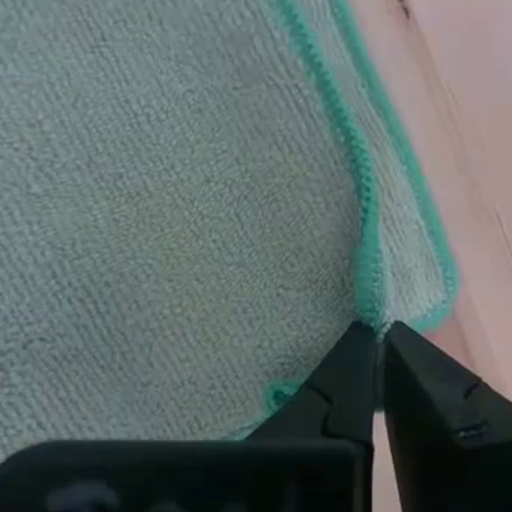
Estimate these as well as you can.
To group a napkin with the sage green towel at [137, 213], which side of the photo, left or right, should it be placed on?
A. right B. left
B
If the sage green towel at [137, 213] were slid sideways to the farther side edge of the photo, which edge would it reach, left or right?
A. left B. right
B
